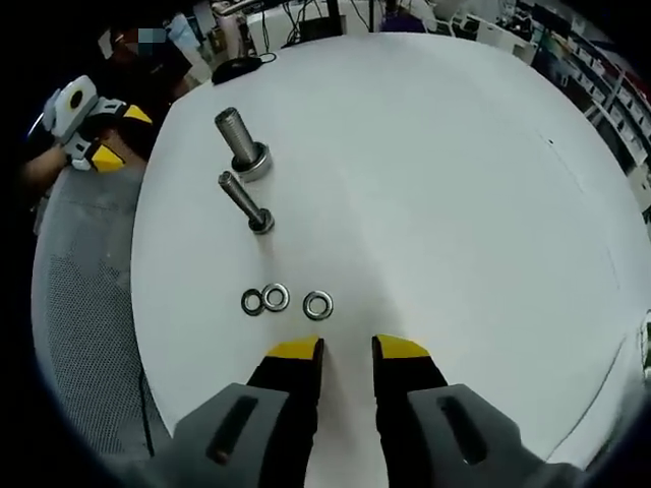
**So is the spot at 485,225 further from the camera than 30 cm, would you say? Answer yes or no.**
no

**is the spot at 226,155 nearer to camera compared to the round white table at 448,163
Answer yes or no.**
no

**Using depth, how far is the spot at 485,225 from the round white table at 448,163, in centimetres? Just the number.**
6.6

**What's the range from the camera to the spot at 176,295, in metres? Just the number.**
0.145

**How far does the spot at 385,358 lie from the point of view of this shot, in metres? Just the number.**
0.085

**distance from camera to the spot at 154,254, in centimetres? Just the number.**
16.2

